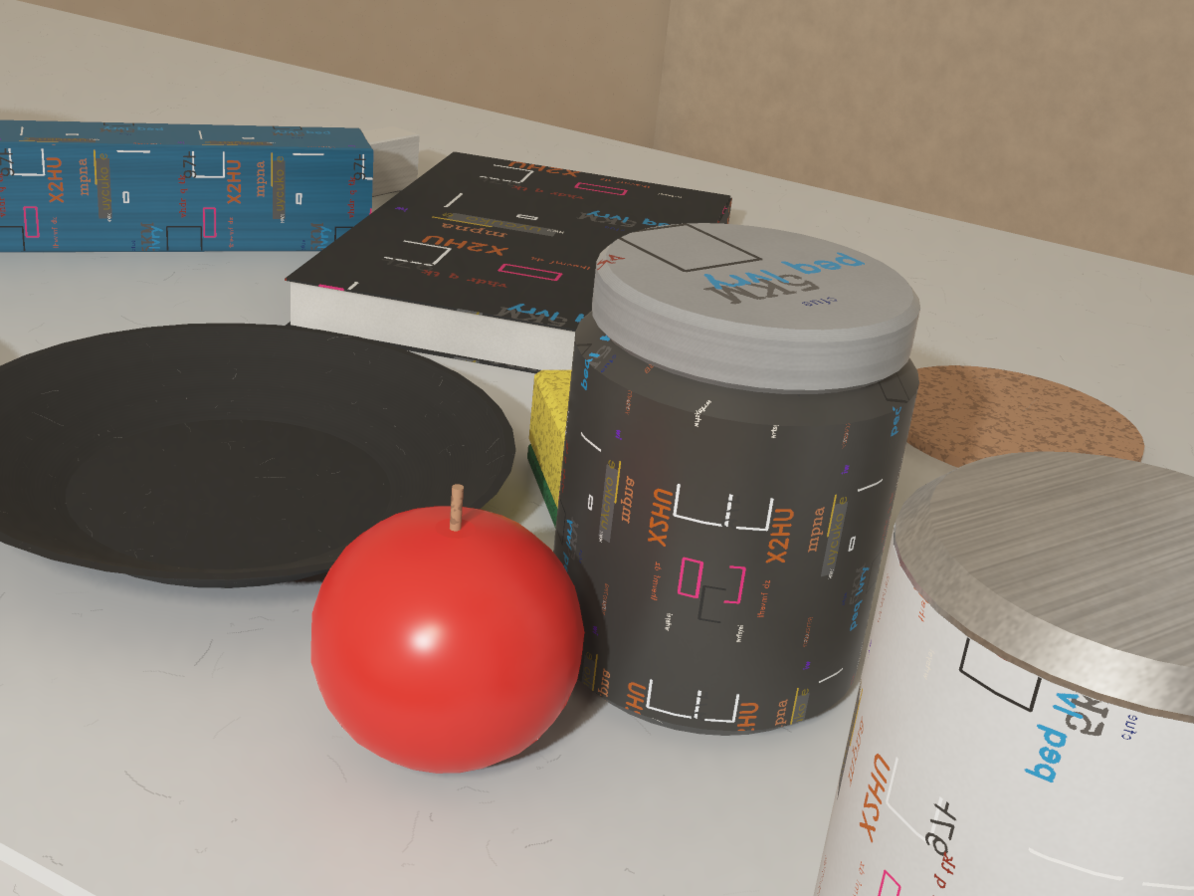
Depth to the plate near column 233, row 449, please. Reply in plain English.
Maybe 44.8 centimeters.
In terms of distance to the camera, which is greater: the jar near column 732, row 470 or the coaster near column 1012, row 417? Reply in plain English.
The coaster sits farther back.
In terms of depth, which comes first from the camera: the point at column 1120, row 347 or the point at column 391, row 93? Reply in plain English.
Going with the point at column 1120, row 347.
What's the camera's distance to the point at column 85, row 182? Reply in plain English.
58.9 centimeters from the camera.
Work out how far the book near column 485, row 260 is from the camera's viewpoint. Reply in plain English.
The book near column 485, row 260 sits about 58.2 centimeters away.
how far is the point at column 391, row 93 from the coaster near column 1012, row 417 in real life
Reply in plain English.
51.9 centimeters or so.
What distance is the point at column 480, row 9 from the camera at? Reply in plain English.
Roughly 360.6 centimeters.
Which is nearer to us in this shot, the point at column 1041, row 874 or the point at column 633, row 2? Reply in plain English.
The point at column 1041, row 874.
